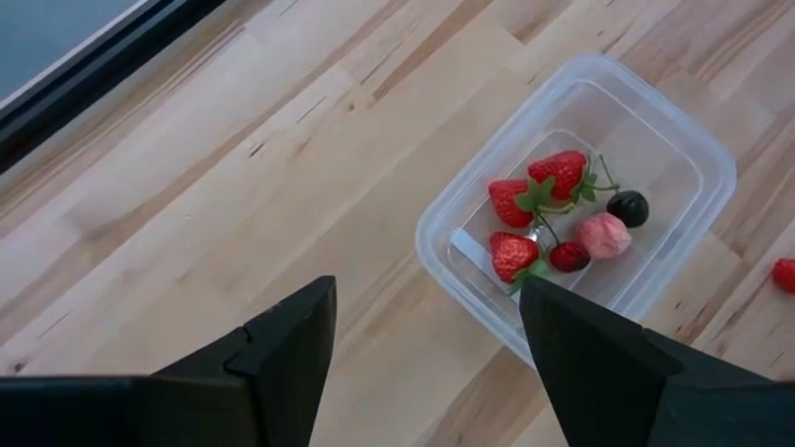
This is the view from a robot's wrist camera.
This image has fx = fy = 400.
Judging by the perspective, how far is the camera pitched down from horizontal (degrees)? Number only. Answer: 79
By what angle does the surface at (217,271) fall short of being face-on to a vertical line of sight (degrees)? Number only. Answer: 0
